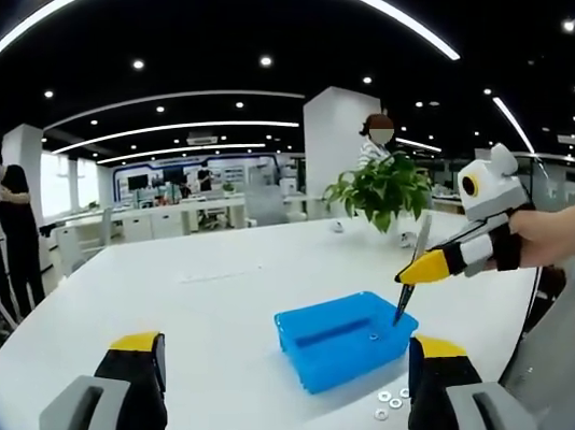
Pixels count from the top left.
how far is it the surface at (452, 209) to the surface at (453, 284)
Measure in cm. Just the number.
225.9
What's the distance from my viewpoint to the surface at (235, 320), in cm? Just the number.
36.3
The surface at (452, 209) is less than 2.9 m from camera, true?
yes
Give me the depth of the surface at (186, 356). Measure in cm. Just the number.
26.1
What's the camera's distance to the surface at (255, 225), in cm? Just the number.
204.5
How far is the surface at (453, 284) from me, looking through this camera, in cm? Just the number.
41.6
